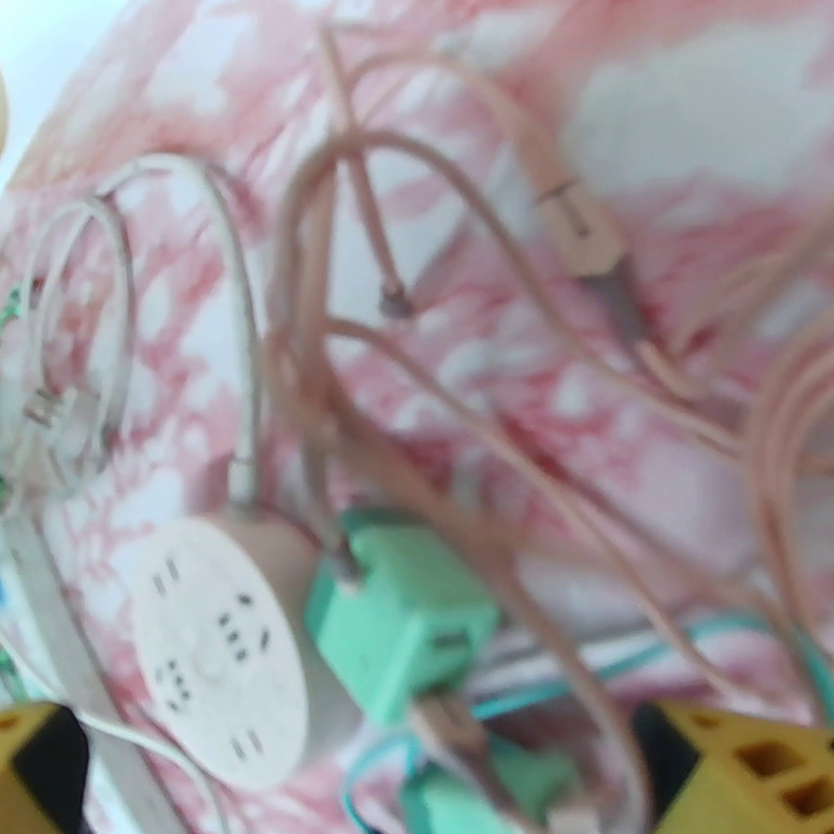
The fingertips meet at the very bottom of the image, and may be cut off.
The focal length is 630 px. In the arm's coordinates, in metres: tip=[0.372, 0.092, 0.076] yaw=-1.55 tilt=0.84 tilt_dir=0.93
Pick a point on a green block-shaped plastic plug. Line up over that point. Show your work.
Green block-shaped plastic plug: pixel (395, 632)
Where the gripper would land: (561, 642)
Offset right in the picture ≈ -0.026 m
Offset up in the picture ≈ 0.008 m
Picture right, in the arm's axes = (cos(yaw), sin(yaw)) = (cos(-1.55), sin(-1.55)) = (0.021, -1.000)
Picture up, in the arm's axes = (-sin(yaw), cos(yaw)) = (1.000, 0.021)
Move = offset right × picture right + offset up × picture up = -0.026 × (0.021, -1.000) + 0.008 × (1.000, 0.021) = (0.007, 0.026) m
New position = tip + move = (0.372, 0.092) + (0.007, 0.026) = (0.379, 0.118) m
Length of the move = √(0.007² + 0.026²) = 0.027 m
Already lined up (within 0.02 m)? 0.027 ≥ 0.02, so no
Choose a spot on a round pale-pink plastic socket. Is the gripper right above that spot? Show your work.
Round pale-pink plastic socket: pixel (220, 652)
Where the gripper would land: (561, 642)
Offset right in the picture ≈ -0.104 m
Offset up in the picture ≈ -0.018 m
Picture right, in the arm's axes = (cos(yaw), sin(yaw)) = (cos(-1.55), sin(-1.55)) = (0.021, -1.000)
Picture up, in the arm's axes = (-sin(yaw), cos(yaw)) = (1.000, 0.021)
Move = offset right × picture right + offset up × picture up = -0.104 × (0.021, -1.000) + (-0.018) × (1.000, 0.021) = (-0.020, 0.104) m
New position = tip + move = (0.372, 0.092) + (-0.020, 0.104) = (0.352, 0.196) m
Length of the move = √((-0.020)² + 0.104²) = 0.106 m
Lined up (within 0.02 m)? 0.106 ≥ 0.02, so no
